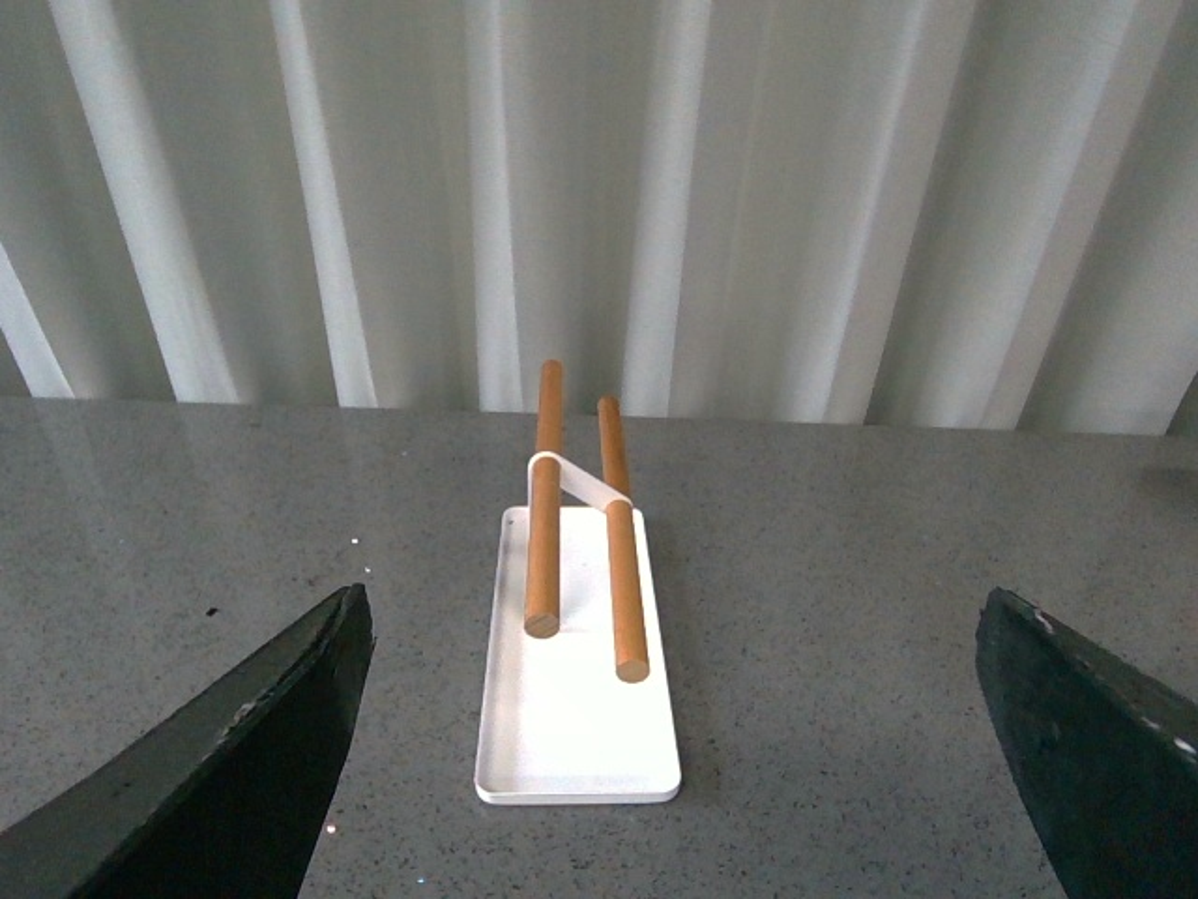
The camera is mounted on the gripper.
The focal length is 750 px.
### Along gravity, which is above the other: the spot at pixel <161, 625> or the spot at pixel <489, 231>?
The spot at pixel <489, 231> is higher.

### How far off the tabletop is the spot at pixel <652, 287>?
Its height is 0.138 meters.

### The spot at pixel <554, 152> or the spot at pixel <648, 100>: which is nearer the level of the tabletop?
The spot at pixel <554, 152> is lower.

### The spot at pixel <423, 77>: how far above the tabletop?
Its height is 0.300 meters.

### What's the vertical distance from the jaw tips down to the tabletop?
The tips are 0.269 meters up.

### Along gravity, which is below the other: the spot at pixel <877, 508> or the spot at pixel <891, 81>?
The spot at pixel <877, 508> is lower.

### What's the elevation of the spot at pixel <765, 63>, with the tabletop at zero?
It's 0.322 meters up.

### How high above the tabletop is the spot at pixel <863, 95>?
It's 0.303 meters up.

